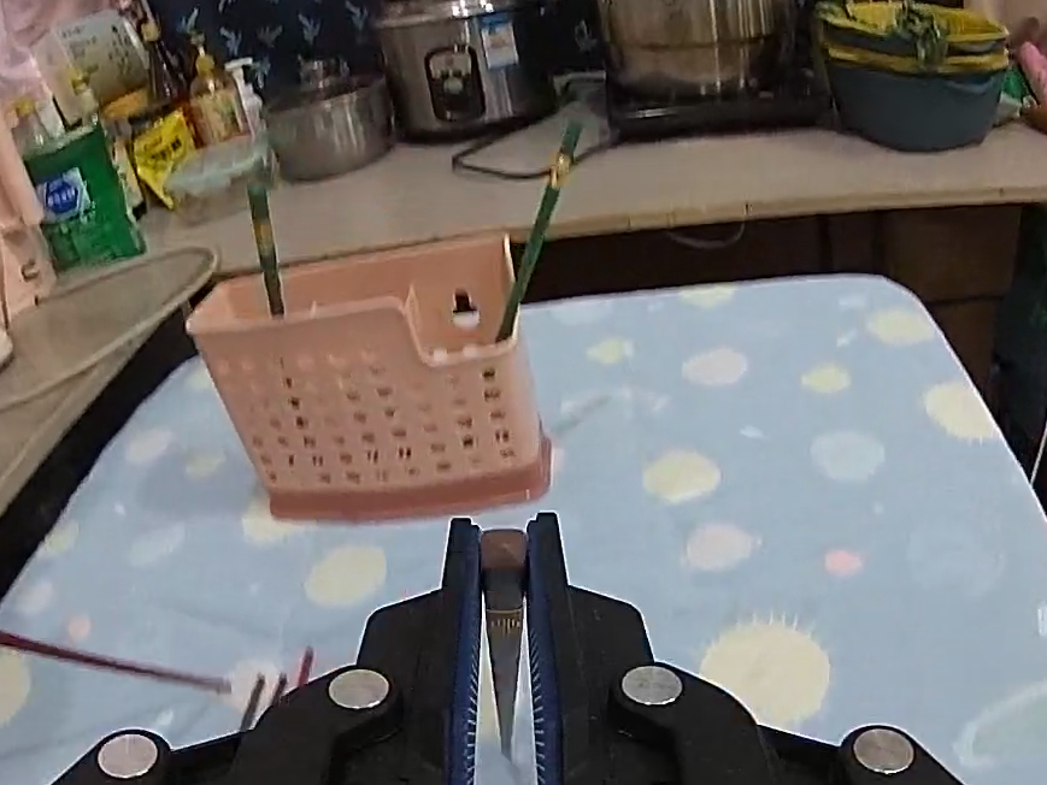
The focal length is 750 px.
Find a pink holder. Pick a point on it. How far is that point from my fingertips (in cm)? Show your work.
Where the fingertips would meet: at (512, 565), depth: about 12.9 cm
Pink holder: at (370, 382), depth: about 40.3 cm
Ahead = object depth - fingertip depth = 40.3 - 12.9 = 27.4 cm
Right of the fingertips: about -7.5 cm
Down from the fingertips: about -2.4 cm
Distance = sqrt(ahead^2 + right^2 + down^2) = sqrt(27.4^2 + (-7.5)^2 + (-2.4)^2) = 28.5 cm
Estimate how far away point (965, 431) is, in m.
0.401
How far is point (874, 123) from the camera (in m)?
0.751
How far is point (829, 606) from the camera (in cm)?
32.7
